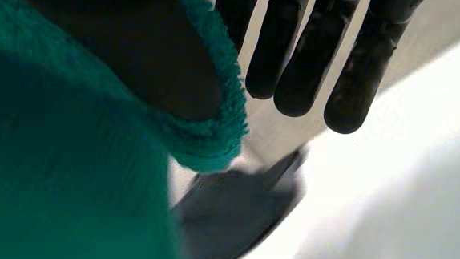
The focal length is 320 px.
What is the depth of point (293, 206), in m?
0.41
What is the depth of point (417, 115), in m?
0.36
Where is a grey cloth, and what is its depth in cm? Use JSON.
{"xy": [229, 210], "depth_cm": 38.9}
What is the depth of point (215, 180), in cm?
40.1
